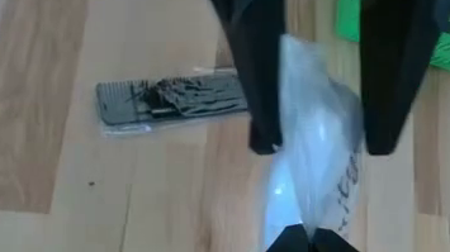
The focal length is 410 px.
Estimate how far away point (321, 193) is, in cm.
11.1
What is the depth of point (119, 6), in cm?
27.5
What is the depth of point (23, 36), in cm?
25.0
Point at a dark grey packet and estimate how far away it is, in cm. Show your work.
Pixel: (173, 95)
Edges: (169, 79), (174, 126)
Apparent size = √((174 - 169)² + (126 - 79)²) = 47 px
Real size ≈ 3.2 cm
Depth = focal length × real size / apparent size = 410 × 3.2 / 47 = 27.9 cm
